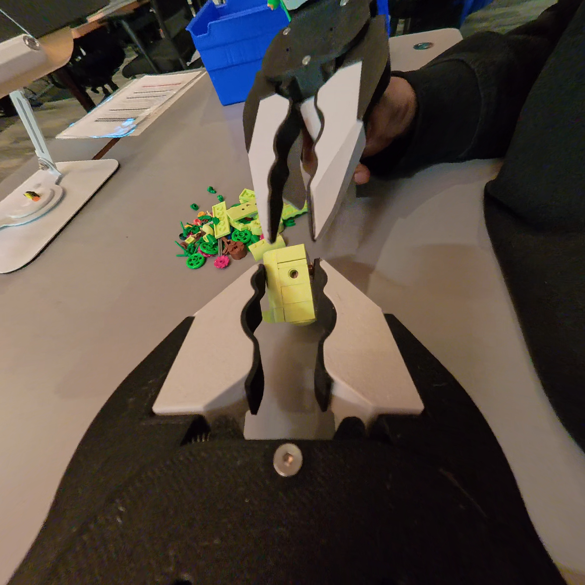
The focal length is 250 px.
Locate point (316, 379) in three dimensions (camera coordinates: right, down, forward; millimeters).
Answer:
(16, 58, 165)

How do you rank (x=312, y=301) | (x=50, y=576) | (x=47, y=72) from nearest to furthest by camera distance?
(x=50, y=576), (x=312, y=301), (x=47, y=72)

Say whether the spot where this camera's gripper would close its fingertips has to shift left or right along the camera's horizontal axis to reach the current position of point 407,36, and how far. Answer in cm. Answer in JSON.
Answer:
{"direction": "right", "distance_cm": 22.4}

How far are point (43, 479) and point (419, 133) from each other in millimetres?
387

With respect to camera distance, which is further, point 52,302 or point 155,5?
point 155,5

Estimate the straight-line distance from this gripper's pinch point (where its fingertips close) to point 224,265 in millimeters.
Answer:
102

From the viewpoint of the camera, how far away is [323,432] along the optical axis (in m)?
0.150

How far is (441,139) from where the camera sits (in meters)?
0.229

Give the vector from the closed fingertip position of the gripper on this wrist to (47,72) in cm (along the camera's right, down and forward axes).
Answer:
(-27.6, -23.3, 12.4)

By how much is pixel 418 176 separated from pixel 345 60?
15.6 cm

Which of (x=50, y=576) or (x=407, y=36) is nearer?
(x=50, y=576)

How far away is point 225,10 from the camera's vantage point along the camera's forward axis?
0.474m

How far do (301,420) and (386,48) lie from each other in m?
0.218

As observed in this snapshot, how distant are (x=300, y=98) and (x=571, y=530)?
0.279 metres

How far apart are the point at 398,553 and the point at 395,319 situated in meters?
0.067

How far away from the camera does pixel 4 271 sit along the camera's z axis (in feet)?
0.929

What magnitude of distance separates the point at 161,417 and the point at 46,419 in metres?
0.203

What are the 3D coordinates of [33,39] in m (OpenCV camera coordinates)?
(-0.264, -0.257, 0.250)

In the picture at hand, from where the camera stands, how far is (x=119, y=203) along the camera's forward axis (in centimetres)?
32.8

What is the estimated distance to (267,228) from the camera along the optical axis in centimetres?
14.4

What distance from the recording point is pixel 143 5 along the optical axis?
1.837 meters

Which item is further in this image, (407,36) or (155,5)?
(155,5)

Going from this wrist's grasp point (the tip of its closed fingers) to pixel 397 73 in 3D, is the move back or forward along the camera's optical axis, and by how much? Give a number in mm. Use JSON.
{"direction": "forward", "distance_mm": 58}

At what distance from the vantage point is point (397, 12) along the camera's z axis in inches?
57.61

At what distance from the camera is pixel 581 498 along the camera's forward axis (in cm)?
11.7

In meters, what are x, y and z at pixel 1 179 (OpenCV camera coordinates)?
(-2.580, -1.008, 2.180)

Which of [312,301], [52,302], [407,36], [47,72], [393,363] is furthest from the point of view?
[407,36]
